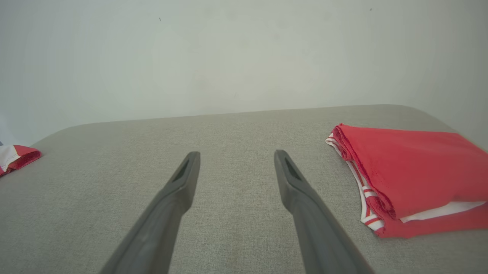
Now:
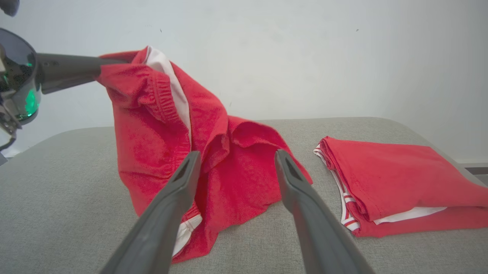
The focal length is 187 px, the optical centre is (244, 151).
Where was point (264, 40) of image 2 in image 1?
[269, 24]
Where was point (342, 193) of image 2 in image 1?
[361, 187]
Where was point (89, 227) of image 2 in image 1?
[80, 225]
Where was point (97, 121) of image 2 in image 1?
[100, 117]
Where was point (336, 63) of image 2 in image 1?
[348, 47]
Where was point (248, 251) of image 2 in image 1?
[252, 254]
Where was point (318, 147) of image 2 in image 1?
[331, 136]
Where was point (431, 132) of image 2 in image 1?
[452, 121]
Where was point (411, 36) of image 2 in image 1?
[431, 15]
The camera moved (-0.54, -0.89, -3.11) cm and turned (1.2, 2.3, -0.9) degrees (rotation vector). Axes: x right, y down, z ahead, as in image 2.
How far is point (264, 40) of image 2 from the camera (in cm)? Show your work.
Match in image 1: (269, 24)
Lens distortion: small
Corrected for the turn = (269, 24) rotated by (-1.2, -2.3, 0.9) degrees = (263, 31)
Shift in y = 31 - 40 = -9 px, too small to triangulate
Depth by eye: about 53.5 cm
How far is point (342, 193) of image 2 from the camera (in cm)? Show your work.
Match in image 1: (361, 187)
Lens distortion: small
Corrected for the turn = (361, 187) rotated by (-1.2, -2.3, 0.9) degrees = (351, 192)
Shift in x = 351 - 342 = 9 px, too small to triangulate
Depth by eye: about 26.2 cm
